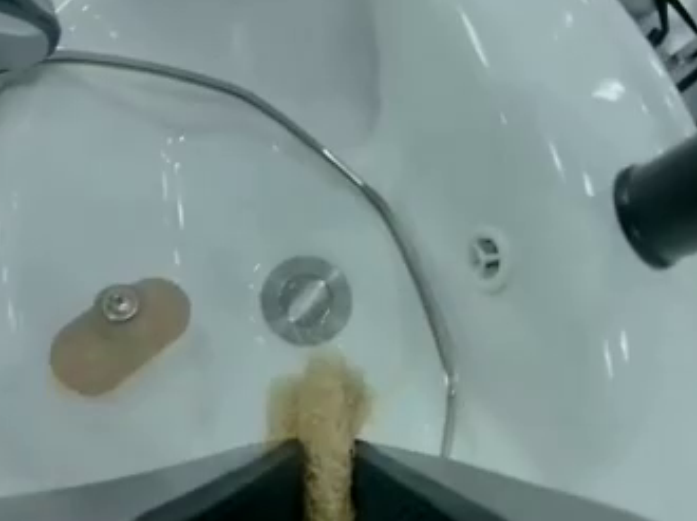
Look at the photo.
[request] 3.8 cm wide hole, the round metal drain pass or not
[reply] No.
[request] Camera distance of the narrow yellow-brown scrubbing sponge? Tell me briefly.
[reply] Roughly 10.4 cm from the viewpoint.
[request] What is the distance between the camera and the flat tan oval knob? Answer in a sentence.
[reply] I'd say 11.9 cm.
